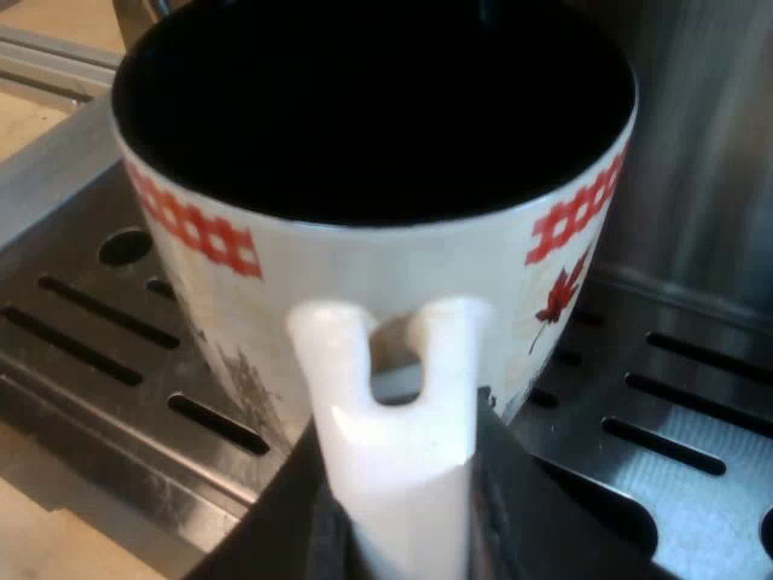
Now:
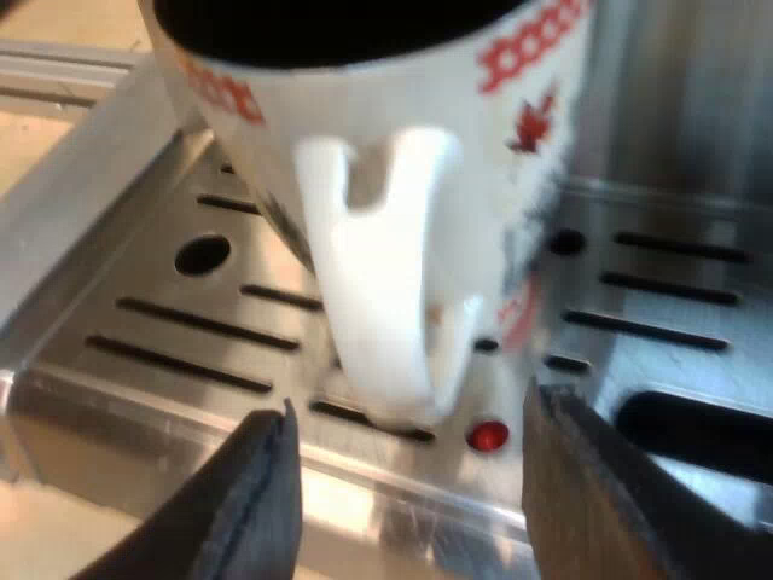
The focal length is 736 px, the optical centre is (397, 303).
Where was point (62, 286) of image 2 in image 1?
[2, 262]
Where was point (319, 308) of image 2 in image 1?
hidden
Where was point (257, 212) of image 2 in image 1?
hidden
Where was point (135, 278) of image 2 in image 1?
[64, 263]
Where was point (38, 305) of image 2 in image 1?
out of view
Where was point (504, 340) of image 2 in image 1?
moved
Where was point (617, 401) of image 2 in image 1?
hidden
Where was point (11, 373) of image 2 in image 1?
out of view
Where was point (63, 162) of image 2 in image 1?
[40, 151]
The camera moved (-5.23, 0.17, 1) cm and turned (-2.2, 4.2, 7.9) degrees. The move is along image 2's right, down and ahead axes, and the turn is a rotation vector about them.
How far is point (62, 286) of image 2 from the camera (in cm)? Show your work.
In image 1: (2, 262)
Lens distortion: small
With the camera's turn undone = (2, 262) rotated by (2.2, -4.2, -7.9) degrees = (-75, 292)
Parallax in x = -75 - 62 = -137 px
Pixels from centre = -75 - 397 = -472 px
Depth = (focal length · move right - pixels from centre · move ahead) / parallax = (736 · (-5.23) - (-472) · 1) / (-137) = (-3849.28 - (-472)) / (-137) = -3377.28 / (-137) = 24.7 cm
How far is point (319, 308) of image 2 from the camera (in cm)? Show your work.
In image 1: hidden, so can't triangulate
Depth by eye ≈ 22.0 cm
